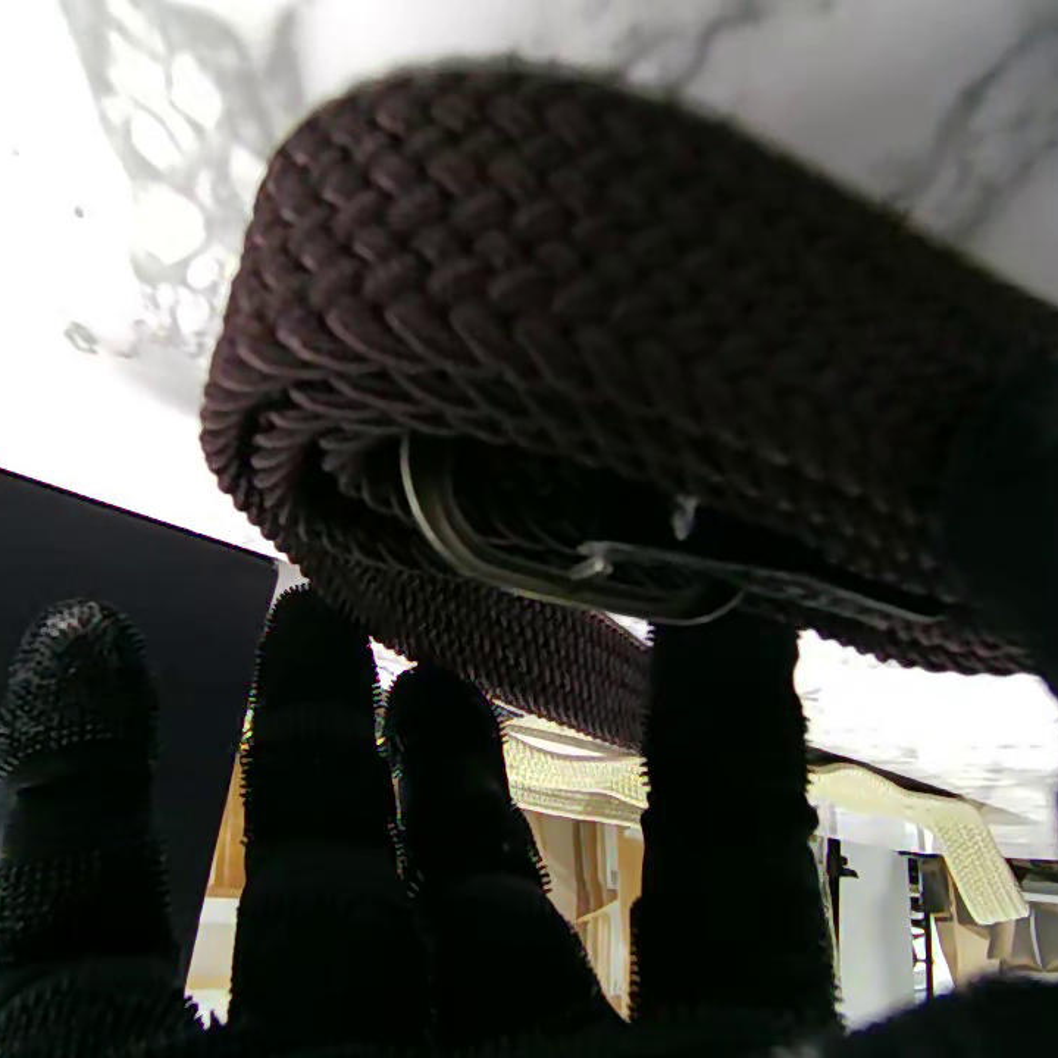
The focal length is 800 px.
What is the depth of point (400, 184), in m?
0.077
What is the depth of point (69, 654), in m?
0.113
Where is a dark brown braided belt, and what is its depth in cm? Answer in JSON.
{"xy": [606, 365], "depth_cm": 7.2}
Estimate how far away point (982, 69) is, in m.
0.070
